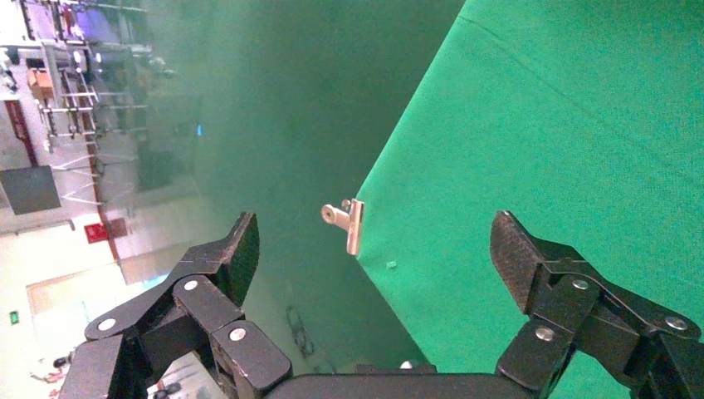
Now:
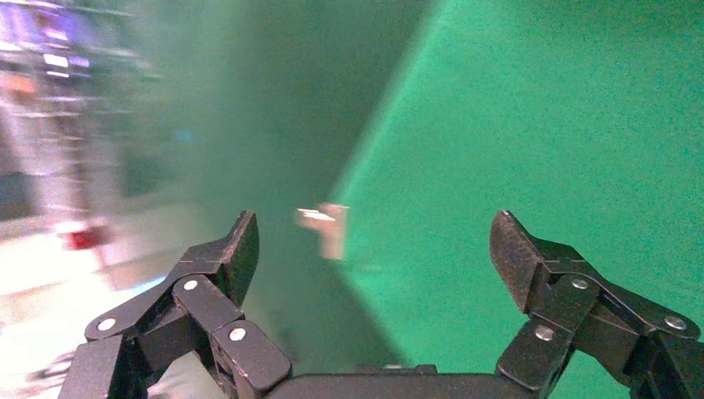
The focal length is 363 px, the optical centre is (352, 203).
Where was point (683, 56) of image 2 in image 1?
out of view
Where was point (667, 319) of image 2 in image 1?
on the gripper
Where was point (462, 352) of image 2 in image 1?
hidden
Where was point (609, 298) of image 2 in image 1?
on the gripper
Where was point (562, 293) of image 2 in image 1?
on the gripper
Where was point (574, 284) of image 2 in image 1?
on the gripper
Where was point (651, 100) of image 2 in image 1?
out of view
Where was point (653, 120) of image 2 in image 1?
out of view
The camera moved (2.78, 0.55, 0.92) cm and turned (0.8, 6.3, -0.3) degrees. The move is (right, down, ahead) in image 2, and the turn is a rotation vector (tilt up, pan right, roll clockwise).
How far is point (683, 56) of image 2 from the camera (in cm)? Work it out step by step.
In image 1: out of view, so can't triangulate
Depth by eye ≈ 17.3 cm
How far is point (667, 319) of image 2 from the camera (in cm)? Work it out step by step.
In image 1: it moves with the camera, so can't triangulate
Depth by eye ≈ 9.1 cm
